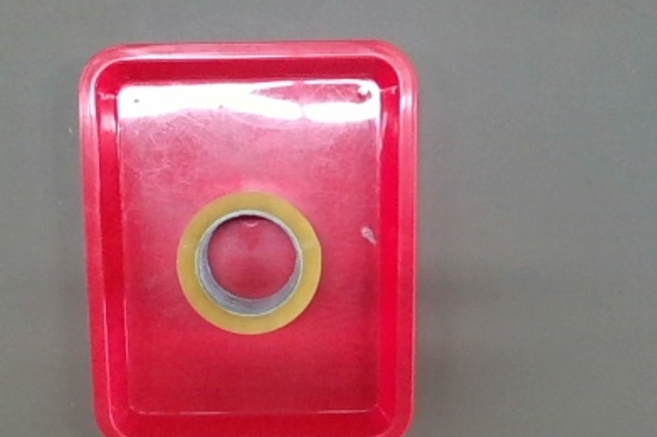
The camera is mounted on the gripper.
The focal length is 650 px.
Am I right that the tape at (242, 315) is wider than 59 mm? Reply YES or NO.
YES
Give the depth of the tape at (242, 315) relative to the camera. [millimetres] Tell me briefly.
About 507 mm.
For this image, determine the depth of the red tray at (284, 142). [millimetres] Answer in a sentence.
That's 540 mm.
